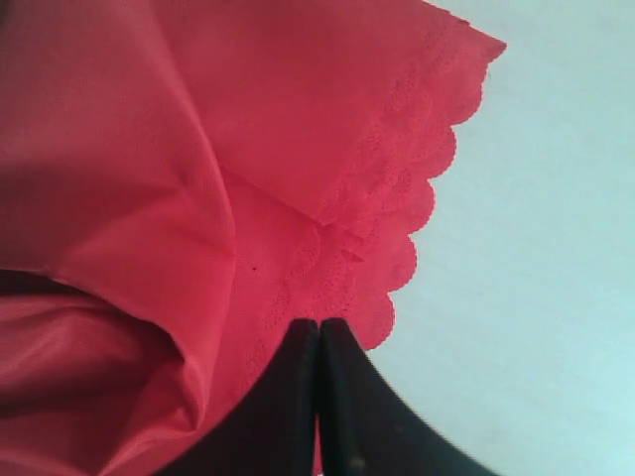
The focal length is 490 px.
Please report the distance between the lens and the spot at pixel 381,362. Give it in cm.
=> 28.5
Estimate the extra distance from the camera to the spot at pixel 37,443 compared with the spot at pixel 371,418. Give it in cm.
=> 17.8
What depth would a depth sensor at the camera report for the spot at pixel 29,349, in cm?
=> 25.4
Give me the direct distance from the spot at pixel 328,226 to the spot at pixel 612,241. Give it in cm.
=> 16.9
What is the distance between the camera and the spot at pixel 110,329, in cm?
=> 26.3
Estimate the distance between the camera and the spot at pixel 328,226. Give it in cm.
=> 28.3
